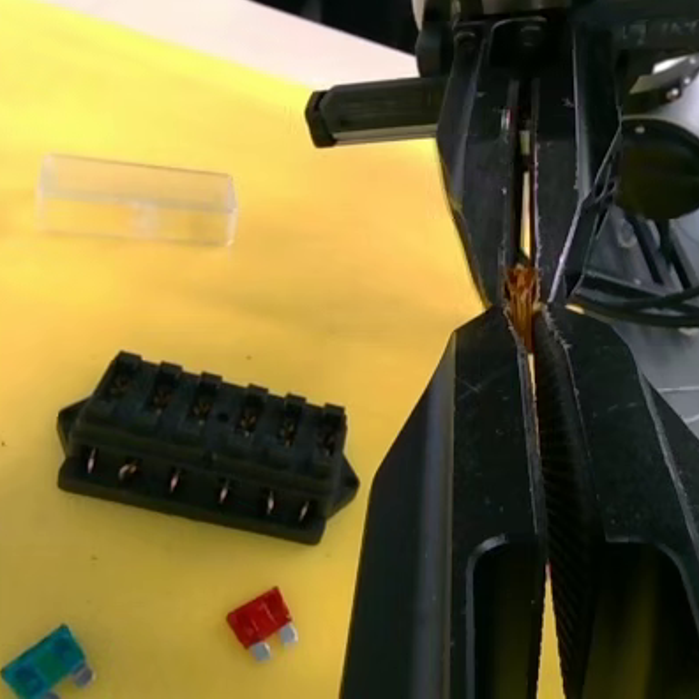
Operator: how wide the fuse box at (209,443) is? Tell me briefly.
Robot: Just about 4.7 centimeters.
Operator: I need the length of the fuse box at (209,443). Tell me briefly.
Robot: About 10.9 centimeters, I think.
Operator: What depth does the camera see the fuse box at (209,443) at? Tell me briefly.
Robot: Looks like 23.3 centimeters.
